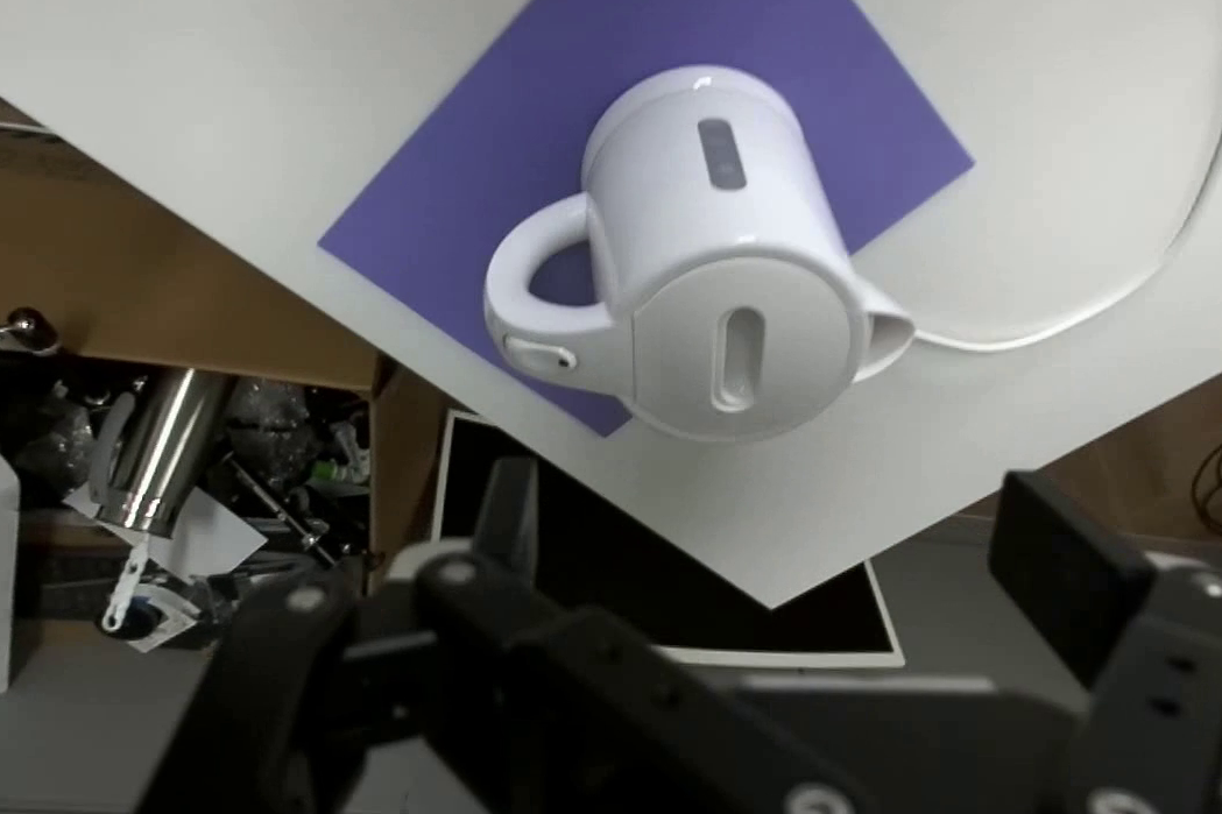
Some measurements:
Could you tell me whether the kettle would fit into a gap 27 cm wide?

Yes

Pick the nearer of the open drawer and the kettle.

The kettle

If I'm looking through this camera, how far away is the oval button in cm?

Around 39.5 cm

